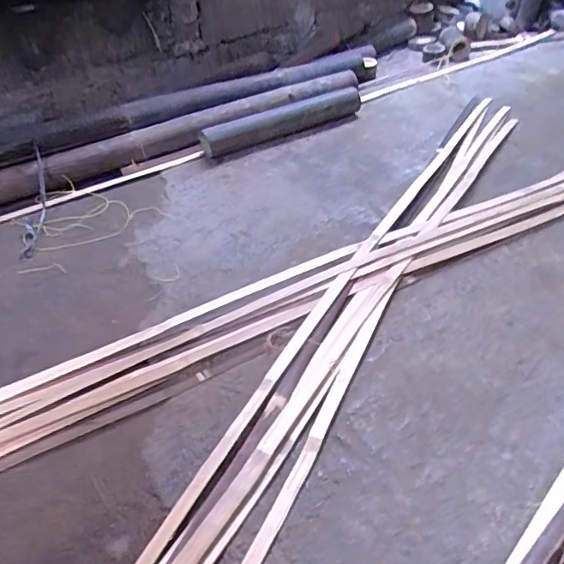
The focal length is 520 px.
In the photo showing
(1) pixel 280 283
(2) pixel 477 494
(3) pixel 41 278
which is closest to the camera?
(2) pixel 477 494

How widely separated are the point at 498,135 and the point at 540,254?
455 mm

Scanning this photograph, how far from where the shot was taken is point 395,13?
176.2cm

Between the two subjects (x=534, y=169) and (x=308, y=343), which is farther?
(x=534, y=169)

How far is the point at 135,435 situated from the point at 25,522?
0.520ft

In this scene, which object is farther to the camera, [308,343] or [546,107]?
[546,107]

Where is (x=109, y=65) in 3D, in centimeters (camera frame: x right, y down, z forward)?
(-44.6, -55.8, 135.1)

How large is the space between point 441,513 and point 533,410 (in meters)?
0.209

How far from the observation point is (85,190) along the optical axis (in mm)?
1219

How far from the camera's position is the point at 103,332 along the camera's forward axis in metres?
0.861

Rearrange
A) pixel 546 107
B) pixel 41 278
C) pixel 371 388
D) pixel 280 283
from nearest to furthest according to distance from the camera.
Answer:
pixel 371 388 < pixel 280 283 < pixel 41 278 < pixel 546 107

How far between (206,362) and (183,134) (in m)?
0.735

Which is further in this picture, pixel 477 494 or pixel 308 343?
pixel 308 343

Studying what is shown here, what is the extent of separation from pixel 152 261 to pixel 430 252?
1.736ft

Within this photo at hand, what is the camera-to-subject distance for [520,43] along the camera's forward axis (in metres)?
1.786

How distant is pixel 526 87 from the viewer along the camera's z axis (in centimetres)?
153.1

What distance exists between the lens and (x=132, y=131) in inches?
50.08

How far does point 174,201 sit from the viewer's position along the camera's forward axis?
3.873 feet

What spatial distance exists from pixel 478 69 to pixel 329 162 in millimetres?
732

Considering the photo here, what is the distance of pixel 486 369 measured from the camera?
77.0 cm

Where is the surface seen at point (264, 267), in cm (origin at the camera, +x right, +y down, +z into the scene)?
(-3.4, -2.7, 99.9)

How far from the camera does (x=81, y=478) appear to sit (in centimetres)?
66.9

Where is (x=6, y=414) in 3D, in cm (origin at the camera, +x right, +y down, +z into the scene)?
(-38.8, 18.6, 73.7)
